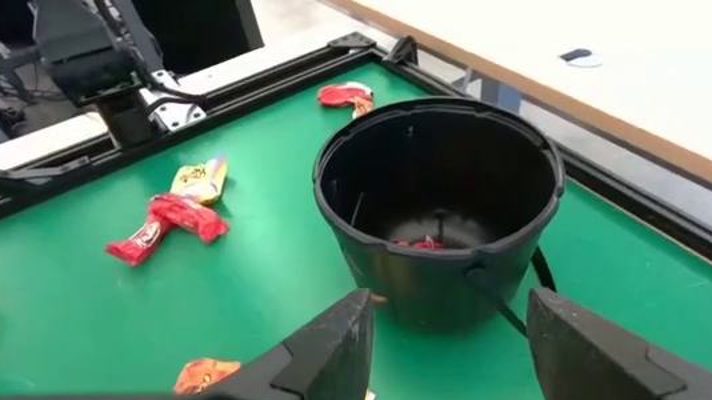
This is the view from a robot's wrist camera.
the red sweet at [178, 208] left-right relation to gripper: left
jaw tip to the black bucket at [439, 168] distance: 30.8cm
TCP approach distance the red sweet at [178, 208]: 34.5cm
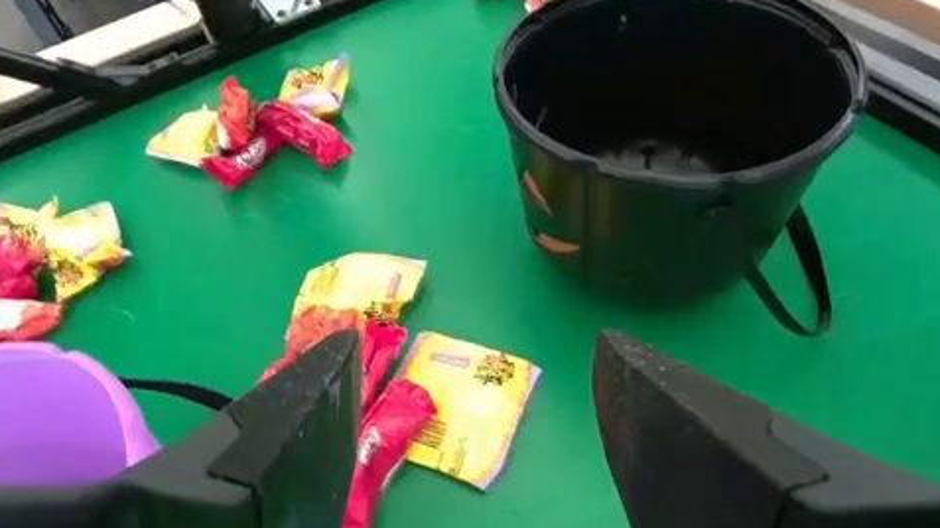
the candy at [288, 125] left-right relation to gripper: left
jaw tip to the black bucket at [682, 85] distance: 36.4cm
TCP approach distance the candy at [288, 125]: 43.2cm
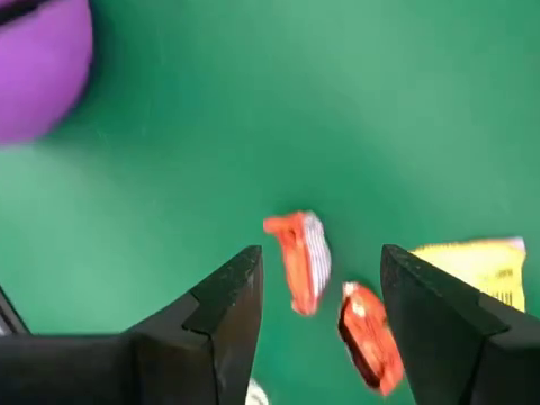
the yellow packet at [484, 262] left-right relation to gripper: right
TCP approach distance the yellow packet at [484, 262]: 10.3cm
